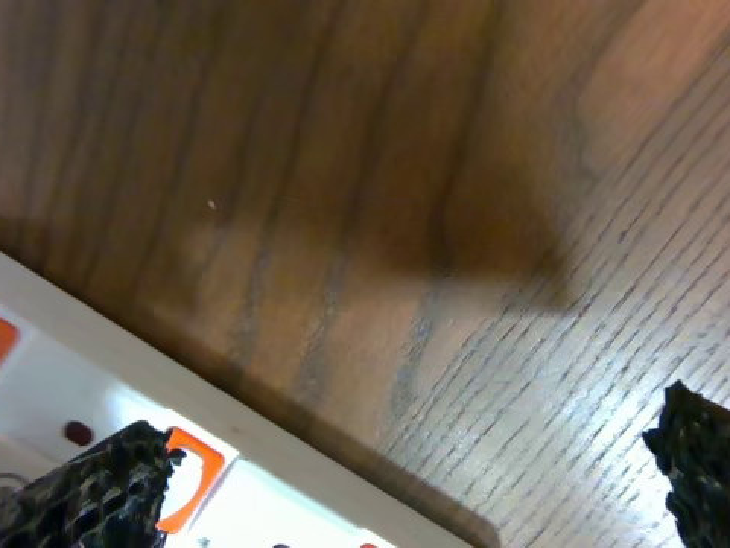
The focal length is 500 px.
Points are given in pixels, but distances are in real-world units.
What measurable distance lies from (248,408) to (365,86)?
86 mm

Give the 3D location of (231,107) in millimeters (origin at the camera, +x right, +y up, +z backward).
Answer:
(-30, 38, -114)

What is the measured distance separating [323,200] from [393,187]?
0.02 metres

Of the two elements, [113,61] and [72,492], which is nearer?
[72,492]

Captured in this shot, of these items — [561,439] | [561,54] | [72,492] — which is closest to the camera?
[72,492]

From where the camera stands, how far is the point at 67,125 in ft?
0.39

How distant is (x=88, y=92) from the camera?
4.60 inches

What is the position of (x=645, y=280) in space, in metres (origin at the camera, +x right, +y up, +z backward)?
(0.067, -0.002, -0.113)

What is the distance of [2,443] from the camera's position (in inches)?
4.37

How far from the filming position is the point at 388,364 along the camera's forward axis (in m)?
0.13

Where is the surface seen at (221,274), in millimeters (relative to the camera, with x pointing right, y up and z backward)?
(-35, 0, -125)

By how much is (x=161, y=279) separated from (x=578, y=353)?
10.6 centimetres

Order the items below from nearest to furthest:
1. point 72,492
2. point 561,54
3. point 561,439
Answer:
point 72,492 → point 561,54 → point 561,439

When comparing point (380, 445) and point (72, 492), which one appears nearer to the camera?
point (72, 492)

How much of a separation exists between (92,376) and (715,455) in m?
0.12

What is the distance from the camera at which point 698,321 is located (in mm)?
114

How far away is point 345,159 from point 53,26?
7.2 cm

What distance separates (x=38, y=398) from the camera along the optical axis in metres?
0.11

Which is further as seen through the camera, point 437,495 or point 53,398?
point 437,495

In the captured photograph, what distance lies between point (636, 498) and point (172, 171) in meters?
0.15

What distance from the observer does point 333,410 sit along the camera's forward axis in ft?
0.43

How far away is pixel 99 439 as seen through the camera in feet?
0.38

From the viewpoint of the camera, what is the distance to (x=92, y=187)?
0.12 m
